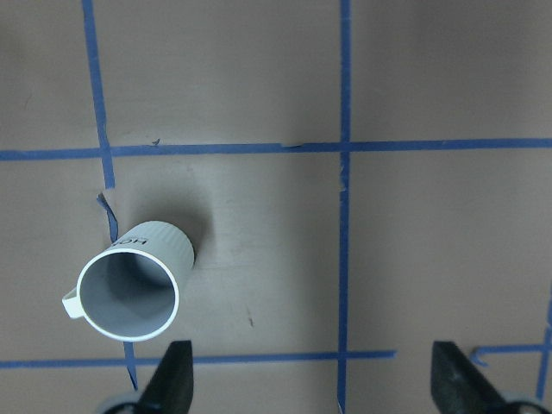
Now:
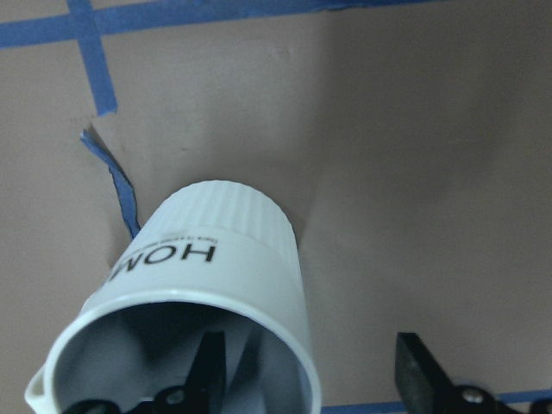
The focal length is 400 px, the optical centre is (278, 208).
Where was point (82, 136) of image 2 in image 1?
[97, 198]
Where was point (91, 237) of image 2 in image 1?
[93, 246]
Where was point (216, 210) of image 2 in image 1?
[154, 232]
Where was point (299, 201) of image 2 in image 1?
[197, 234]
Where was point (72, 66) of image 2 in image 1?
[97, 168]
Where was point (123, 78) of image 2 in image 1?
[119, 174]
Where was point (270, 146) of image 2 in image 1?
[183, 207]
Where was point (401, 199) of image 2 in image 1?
[245, 236]
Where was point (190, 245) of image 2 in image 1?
[140, 241]
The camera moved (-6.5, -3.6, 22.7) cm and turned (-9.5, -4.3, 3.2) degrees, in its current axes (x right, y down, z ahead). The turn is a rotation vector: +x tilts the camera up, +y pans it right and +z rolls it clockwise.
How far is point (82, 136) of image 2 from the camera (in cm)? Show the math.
In image 1: (97, 198)
Lens distortion: small
Without the rotation = (97, 198) rotated by (9.5, 4.3, -3.2) degrees = (127, 141)
Parallax in x = 127 - 82 = 45 px
Pixels from centre = 127 - 278 = -151 px
Depth = (focal length * move right - pixels from centre * move ahead) / parallax = (400 * (-6.5) - (-151) * 22.7) / 45 = (-2600 - (-3427.7)) / 45 = 827.7 / 45 = 18.4 cm
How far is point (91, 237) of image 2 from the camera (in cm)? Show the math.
In image 1: (93, 246)
Lens distortion: small
Without the rotation = (93, 246) rotated by (9.5, 4.3, -3.2) degrees = (129, 188)
Parallax in y = 188 - 237 = -49 px
Pixels from centre = 188 - 208 = -20 px
Depth = (focal length * move down - pixels from centre * move ahead) / parallax = (400 * (-3.6) - (-20) * 22.7) / (-49) = (-1440 - (-454)) / (-49) = -986 / (-49) = 20.1 cm
